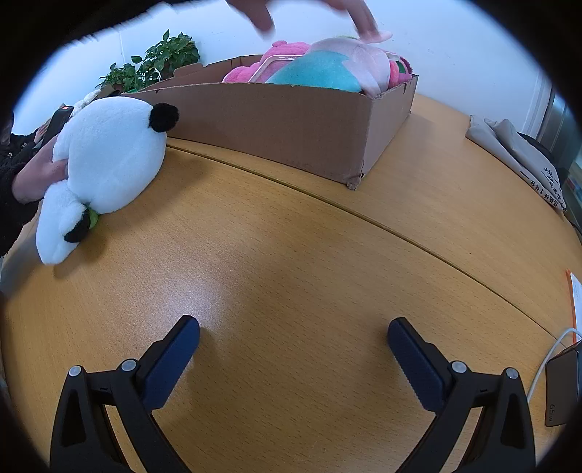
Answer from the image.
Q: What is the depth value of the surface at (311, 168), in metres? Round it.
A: approx. 0.20 m
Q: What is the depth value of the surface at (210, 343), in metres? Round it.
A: approx. 0.11 m
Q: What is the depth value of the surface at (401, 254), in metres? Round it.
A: approx. 0.14 m
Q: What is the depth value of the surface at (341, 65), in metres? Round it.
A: approx. 0.14 m
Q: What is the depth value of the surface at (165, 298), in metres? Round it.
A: approx. 0.12 m
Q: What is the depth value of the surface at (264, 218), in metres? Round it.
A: approx. 0.16 m
